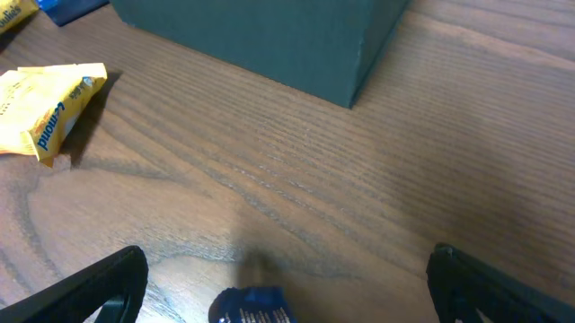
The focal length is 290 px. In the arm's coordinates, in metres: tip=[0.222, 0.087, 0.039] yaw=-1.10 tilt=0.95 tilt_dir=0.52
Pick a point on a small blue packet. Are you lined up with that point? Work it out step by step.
Small blue packet: at (252, 304)
Spot straight below the gripper: (292, 285)
Gap right in the image ≈ -0.016 m
Gap up in the image ≈ -0.009 m
Image right, in the arm's axes = (cos(yaw), sin(yaw)) = (cos(-1.10), sin(-1.10)) = (0.454, -0.891)
Image up, in the arm's axes = (-sin(yaw), cos(yaw)) = (0.891, 0.454)
Move = gap right × image right + gap up × image up = -0.016 × (0.454, -0.891) + (-0.009) × (0.891, 0.454) = (-0.015, 0.010) m
Goal = tip + move = (0.222, 0.087) + (-0.015, 0.010) = (0.207, 0.097) m
Length of the move = √((-0.015)² + 0.010²) = 0.018 m
Lined up (within 0.02 m)? 0.018 < 0.02, so yes
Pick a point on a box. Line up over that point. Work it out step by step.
Box: at (310, 43)
Spot straight below the gripper: (292, 285)
Gap right in the image ≈ 0.012 m
Gap up in the image ≈ 0.114 m
Image right, in the arm's axes = (cos(yaw), sin(yaw)) = (cos(-1.10), sin(-1.10)) = (0.454, -0.891)
Image up, in the arm's axes = (-sin(yaw), cos(yaw)) = (0.891, 0.454)
Move = gap right × image right + gap up × image up = 0.012 × (0.454, -0.891) + 0.114 × (0.891, 0.454) = (0.107, 0.041) m
Goal = tip + move = (0.222, 0.087) + (0.107, 0.041) = (0.329, 0.128) m
Length of the move = √(0.107² + 0.041²) = 0.115 m
Already lined up (within 0.02 m)? 0.115 ≥ 0.02, so no
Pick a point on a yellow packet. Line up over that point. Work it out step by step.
Yellow packet: at (47, 93)
Spot straight below the gripper: (292, 285)
Gap right in the image ≈ -0.147 m
Gap up in the image ≈ 0.104 m
Image right, in the arm's axes = (cos(yaw), sin(yaw)) = (cos(-1.10), sin(-1.10)) = (0.454, -0.891)
Image up, in the arm's axes = (-sin(yaw), cos(yaw)) = (0.891, 0.454)
Move = gap right × image right + gap up × image up = -0.147 × (0.454, -0.891) + 0.104 × (0.891, 0.454) = (0.026, 0.178) m
Goal = tip + move = (0.222, 0.087) + (0.026, 0.178) = (0.248, 0.265) m
Length of the move = √(0.026² + 0.178²) = 0.180 m
Already lined up (within 0.02 m)? 0.180 ≥ 0.02, so no
